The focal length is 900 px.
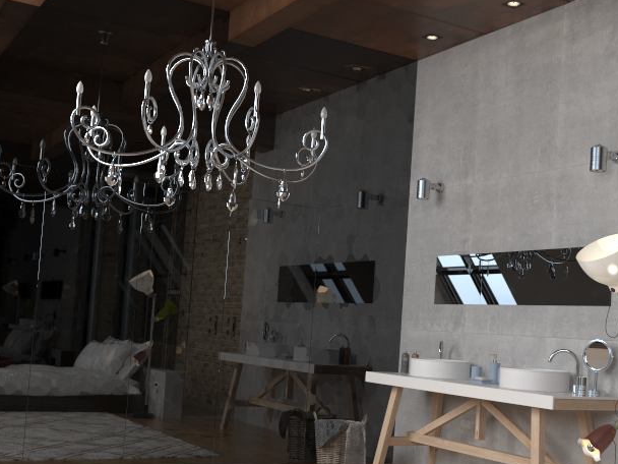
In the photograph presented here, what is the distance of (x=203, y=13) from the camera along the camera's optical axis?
266 inches

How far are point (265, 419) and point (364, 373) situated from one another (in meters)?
0.93

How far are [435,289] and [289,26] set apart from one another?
7.47 ft

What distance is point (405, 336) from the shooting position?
7.33 meters

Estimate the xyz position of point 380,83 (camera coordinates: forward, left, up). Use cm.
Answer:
(745, -59, 121)

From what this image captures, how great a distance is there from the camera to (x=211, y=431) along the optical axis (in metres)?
6.57

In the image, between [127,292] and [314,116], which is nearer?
[127,292]

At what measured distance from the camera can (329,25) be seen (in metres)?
6.97

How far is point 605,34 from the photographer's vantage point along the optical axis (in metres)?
5.74

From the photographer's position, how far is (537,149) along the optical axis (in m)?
6.18

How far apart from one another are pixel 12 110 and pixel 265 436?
2.90 meters

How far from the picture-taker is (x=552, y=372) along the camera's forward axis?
536 centimetres

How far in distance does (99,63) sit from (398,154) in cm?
251

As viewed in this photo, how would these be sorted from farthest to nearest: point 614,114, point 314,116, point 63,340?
point 314,116 > point 63,340 > point 614,114

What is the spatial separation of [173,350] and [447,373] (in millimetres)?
1957

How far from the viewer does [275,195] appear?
6.93m

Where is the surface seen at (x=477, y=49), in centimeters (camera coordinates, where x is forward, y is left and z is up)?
(692, -129, 140)

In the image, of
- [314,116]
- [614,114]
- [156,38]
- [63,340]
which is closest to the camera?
[614,114]

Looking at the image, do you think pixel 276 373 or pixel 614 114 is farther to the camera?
pixel 276 373

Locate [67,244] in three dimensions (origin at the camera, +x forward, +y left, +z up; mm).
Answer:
(6175, 1613, -90)

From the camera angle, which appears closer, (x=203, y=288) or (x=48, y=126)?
(x=48, y=126)

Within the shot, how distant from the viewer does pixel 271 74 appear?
6983mm

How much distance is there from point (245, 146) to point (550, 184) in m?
2.28
